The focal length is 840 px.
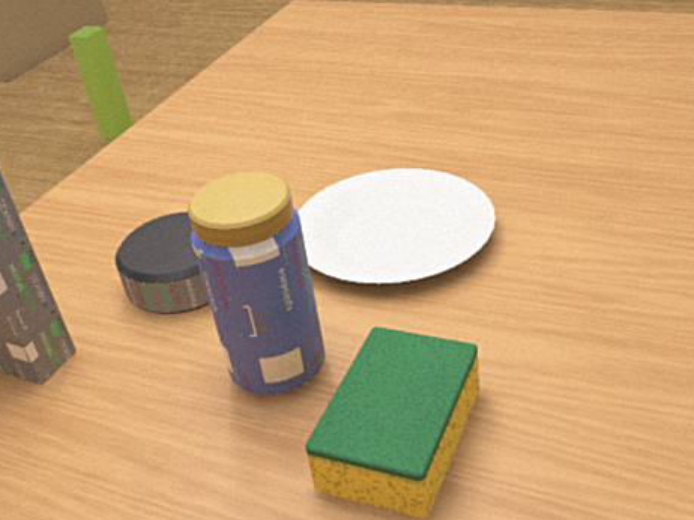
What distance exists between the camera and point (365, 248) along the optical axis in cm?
61.4

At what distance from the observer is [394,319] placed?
1.809 ft

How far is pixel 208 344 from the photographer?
55.4 centimetres

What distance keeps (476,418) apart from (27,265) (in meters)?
0.284

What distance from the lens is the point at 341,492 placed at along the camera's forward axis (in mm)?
434

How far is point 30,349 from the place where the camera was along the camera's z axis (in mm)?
527

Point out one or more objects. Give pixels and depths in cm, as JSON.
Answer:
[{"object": "sponge", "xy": [395, 421], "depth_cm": 43.0}, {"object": "plate", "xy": [395, 224], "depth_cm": 63.4}, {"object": "jar", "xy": [257, 281], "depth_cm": 45.1}]

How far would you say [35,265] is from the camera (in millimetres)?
519

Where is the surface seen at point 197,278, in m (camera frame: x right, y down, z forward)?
(-0.101, 0.013, 0.570)

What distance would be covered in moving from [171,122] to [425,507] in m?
0.540

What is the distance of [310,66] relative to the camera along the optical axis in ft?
2.982

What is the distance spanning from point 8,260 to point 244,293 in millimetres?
152

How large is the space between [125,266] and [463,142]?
315 millimetres

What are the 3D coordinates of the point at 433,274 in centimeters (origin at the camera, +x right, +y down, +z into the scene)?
(5.8, 1.0, 56.1)

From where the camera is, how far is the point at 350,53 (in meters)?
0.925
